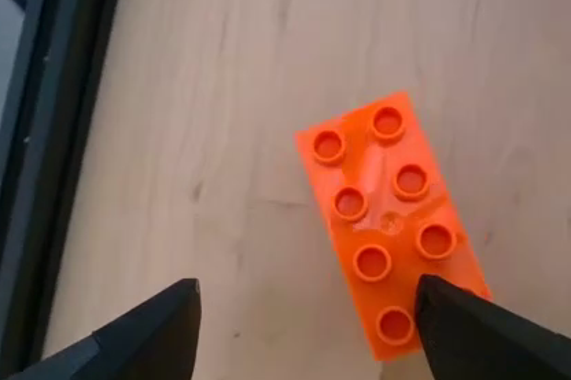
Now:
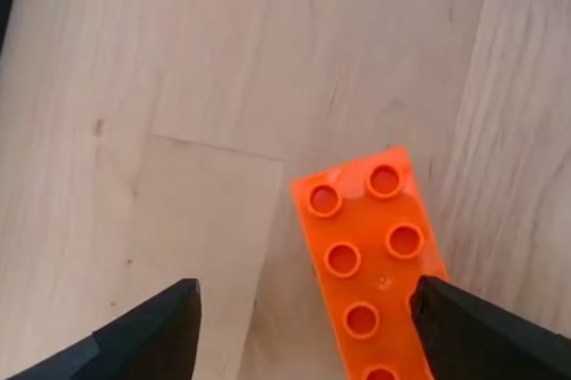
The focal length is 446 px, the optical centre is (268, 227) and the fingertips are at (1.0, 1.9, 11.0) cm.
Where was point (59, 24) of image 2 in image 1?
[150, 88]
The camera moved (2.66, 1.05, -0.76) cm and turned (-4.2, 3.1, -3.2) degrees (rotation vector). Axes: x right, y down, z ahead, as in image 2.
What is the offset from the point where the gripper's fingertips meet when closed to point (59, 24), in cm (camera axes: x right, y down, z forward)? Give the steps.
Match in image 1: (150, 88)
Lens distortion: small
Without the rotation = (150, 88) rotated by (4.2, -3.1, 3.2) degrees = (129, 41)
Shift in x = 129 - 59 = 70 px
Pixels from centre = 129 - 268 = -139 px
Depth = (focal length × move right - pixels from centre × move ahead) / shift = (446 × 2.66 - (-139) × (-0.76)) / 70 = (1186.36 - 105.64) / 70 = 1080.72 / 70 = 15.4 cm
Right of the camera = (x - centre x) × depth / focal length = (59 - 268) × 15.4 / 446 = -7.2 cm
Down from the camera = (y - centre y) × depth / focal length = (24 - 227) × 15.4 / 446 = -7.0 cm
Offset = (right, down, depth) - fingertips = (-7.2, -7.0, 15.4) - (1.0, 1.9, 11.0) = (-8.2, -8.9, 4.4) cm
Would the fingertips close on that exact spot? no
